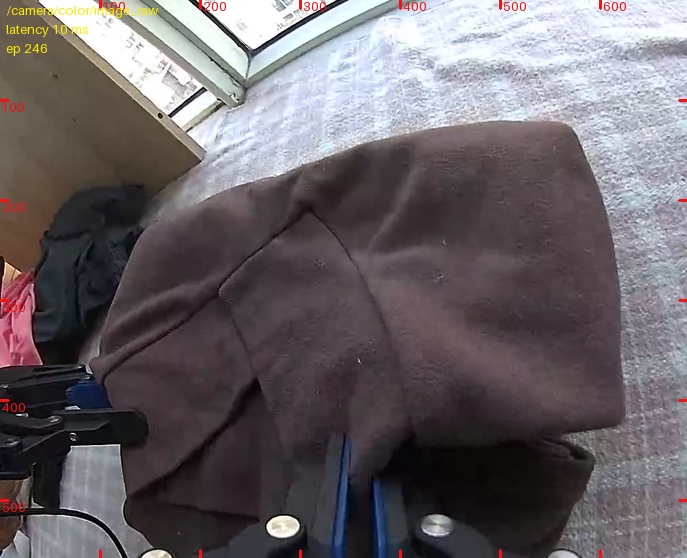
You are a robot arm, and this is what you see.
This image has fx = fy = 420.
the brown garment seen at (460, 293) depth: 11 cm
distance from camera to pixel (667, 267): 14 cm
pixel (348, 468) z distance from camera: 10 cm
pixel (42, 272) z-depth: 41 cm
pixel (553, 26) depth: 24 cm
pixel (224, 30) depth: 42 cm
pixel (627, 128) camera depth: 17 cm
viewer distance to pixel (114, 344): 18 cm
